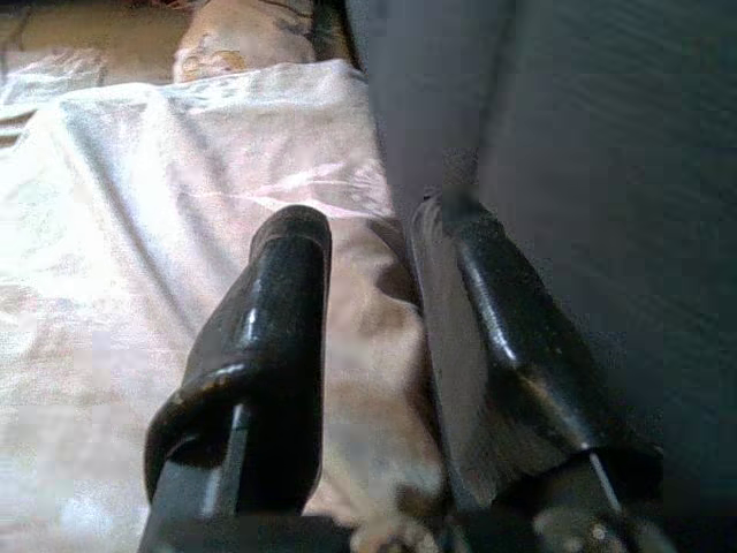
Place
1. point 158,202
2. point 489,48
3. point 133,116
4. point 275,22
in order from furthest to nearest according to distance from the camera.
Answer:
point 275,22 > point 133,116 > point 158,202 > point 489,48

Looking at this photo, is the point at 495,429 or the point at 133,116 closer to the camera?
the point at 495,429

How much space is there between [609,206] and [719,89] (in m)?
0.033

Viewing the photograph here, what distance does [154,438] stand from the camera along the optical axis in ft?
0.208

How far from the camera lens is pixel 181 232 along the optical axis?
1.068 feet

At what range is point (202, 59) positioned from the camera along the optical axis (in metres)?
0.613

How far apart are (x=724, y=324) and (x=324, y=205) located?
0.896 feet

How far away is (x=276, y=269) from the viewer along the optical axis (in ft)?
0.222

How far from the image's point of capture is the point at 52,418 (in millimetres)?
238

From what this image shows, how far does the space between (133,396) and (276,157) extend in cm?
21.1

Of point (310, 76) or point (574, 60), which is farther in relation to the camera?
point (310, 76)

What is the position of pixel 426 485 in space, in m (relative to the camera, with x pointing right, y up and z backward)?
(0.027, -0.097, -0.210)

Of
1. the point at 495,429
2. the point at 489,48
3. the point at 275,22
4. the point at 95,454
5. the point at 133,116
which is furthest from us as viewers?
the point at 275,22

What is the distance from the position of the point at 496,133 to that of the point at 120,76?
0.699 metres

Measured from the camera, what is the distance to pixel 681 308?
0.092 metres

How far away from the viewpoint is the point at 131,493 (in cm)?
22.1

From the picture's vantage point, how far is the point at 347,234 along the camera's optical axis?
12.30 inches

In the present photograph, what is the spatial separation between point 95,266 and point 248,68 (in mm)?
398

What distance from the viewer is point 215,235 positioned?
0.323 m

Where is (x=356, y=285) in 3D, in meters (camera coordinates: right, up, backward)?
(-0.006, -0.009, -0.284)

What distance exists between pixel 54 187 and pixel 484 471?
1.316 feet

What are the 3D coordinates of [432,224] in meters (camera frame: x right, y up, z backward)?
(0.013, 0.009, -0.094)

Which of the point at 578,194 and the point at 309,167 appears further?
the point at 309,167
